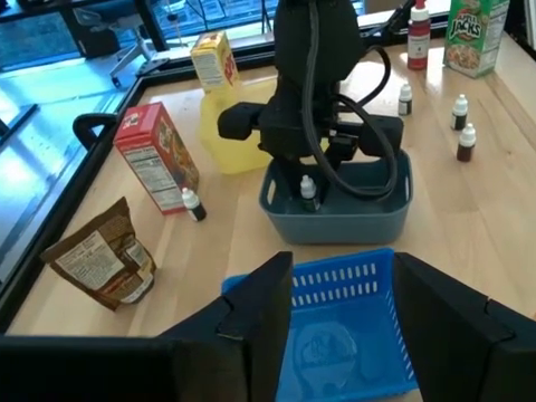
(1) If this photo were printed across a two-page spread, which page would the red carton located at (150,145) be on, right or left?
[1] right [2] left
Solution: 2
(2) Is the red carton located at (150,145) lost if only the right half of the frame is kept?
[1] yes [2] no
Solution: 1
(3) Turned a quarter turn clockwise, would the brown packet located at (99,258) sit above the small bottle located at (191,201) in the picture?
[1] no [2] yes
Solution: 2
